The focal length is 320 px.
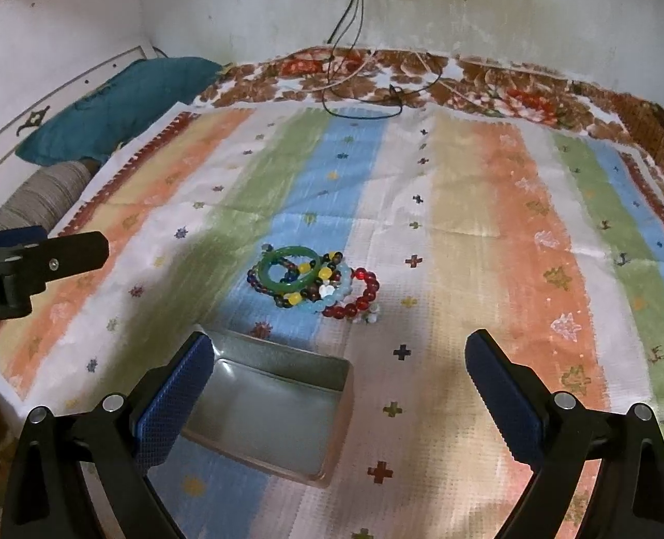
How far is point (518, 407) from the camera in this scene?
0.071m

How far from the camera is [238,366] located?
289 millimetres

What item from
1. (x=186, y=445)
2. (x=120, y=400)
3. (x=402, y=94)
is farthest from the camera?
(x=402, y=94)

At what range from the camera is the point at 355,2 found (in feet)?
2.301

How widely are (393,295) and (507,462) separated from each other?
20.5cm

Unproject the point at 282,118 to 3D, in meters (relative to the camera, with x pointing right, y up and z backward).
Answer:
(-0.117, 0.345, -0.664)

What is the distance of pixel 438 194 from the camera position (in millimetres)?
434

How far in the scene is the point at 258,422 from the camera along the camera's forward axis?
0.826ft

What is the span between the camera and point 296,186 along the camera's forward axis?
1.582 ft

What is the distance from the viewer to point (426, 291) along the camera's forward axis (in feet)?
1.079

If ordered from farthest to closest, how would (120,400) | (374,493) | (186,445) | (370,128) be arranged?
(370,128) → (186,445) → (374,493) → (120,400)

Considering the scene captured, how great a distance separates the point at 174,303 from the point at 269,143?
38.4cm

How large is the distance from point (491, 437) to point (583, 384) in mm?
120

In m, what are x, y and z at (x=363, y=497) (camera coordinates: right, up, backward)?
(0.022, -0.178, -0.199)

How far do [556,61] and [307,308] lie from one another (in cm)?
102.7

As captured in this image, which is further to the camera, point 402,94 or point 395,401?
point 402,94

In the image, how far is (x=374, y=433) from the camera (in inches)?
9.40

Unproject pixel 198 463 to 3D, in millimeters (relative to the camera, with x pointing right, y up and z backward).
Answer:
(-116, -170, -221)

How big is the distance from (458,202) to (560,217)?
0.171 meters

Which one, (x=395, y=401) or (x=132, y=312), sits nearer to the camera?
(x=395, y=401)

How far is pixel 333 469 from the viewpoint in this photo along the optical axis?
21.0 centimetres

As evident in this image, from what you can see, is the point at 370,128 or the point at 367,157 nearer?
the point at 367,157

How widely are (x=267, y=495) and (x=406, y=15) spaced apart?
3.559 ft
